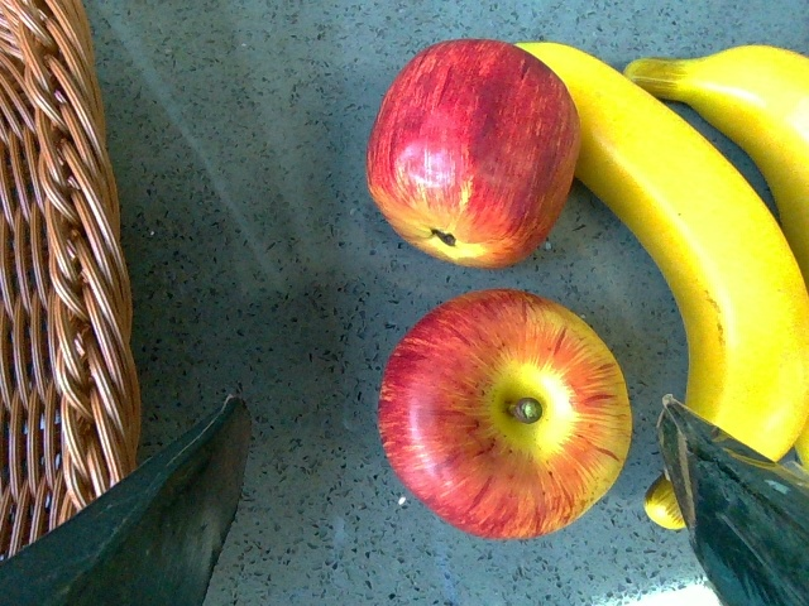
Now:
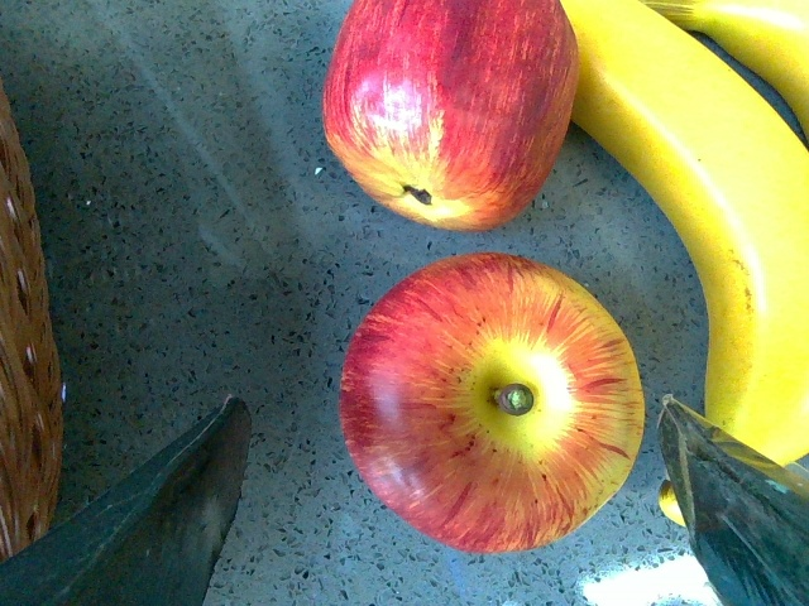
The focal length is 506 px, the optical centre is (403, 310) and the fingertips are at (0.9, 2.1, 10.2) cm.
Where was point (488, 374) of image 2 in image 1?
[505, 389]
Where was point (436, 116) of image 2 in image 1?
[467, 179]
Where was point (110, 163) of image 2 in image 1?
[172, 199]
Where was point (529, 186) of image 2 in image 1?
[538, 234]
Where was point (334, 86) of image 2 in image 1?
[380, 148]
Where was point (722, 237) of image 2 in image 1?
[699, 280]
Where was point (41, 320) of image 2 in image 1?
[125, 335]
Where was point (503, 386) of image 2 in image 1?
[517, 400]
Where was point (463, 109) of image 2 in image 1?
[488, 174]
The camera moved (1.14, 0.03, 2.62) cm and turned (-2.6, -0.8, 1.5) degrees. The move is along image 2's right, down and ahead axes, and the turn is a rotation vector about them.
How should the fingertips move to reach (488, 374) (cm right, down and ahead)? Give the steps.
In image 1: (505, 389)
Lens distortion: small
Corrected for the turn = (505, 389) rotated by (2.6, 0.8, -1.5) degrees = (513, 363)
Disparity in x = 513 - 488 = 25 px
Pixels from centre = 513 - 403 = 110 px
Depth = (focal length * move right - pixels from centre * move ahead) / disparity = (506 * 1.14 - 110 * 2.62) / 25 = (576.84 - 288.2) / 25 = 288.64 / 25 = 11.5 cm
Right of the camera = (x - centre x) * depth / focal length = (488 - 403) * 11.5 / 506 = 1.9 cm
Down from the camera = (y - centre y) * depth / focal length = (374 - 310) * 11.5 / 506 = 1.5 cm
Offset = (right, down, depth) - fingertips = (1.9, 1.5, 11.5) - (0.9, 2.1, 10.2) = (1.0, -0.6, 1.3) cm
Would closing now pinch that exact spot? no
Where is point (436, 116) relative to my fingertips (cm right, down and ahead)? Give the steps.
In image 1: (467, 179)
Lens distortion: small
Corrected for the turn = (467, 179) rotated by (2.6, 0.8, -1.5) degrees = (471, 152)
Disparity in y = 152 - 116 = 36 px
Pixels from centre = 152 - 310 = -158 px
Depth = (focal length * move down - pixels from centre * move ahead) / disparity = (506 * 0.03 - (-158) * 2.62) / 36 = (15.18 - (-413.96)) / 36 = 429.14 / 36 = 11.9 cm
Right of the camera = (x - centre x) * depth / focal length = (436 - 403) * 11.9 / 506 = 0.8 cm
Down from the camera = (y - centre y) * depth / focal length = (116 - 310) * 11.9 / 506 = -4.6 cm
Offset = (right, down, depth) - fingertips = (0.8, -4.6, 11.9) - (0.9, 2.1, 10.2) = (-0.1, -6.7, 1.7) cm
Would closing now pinch that exact spot? no
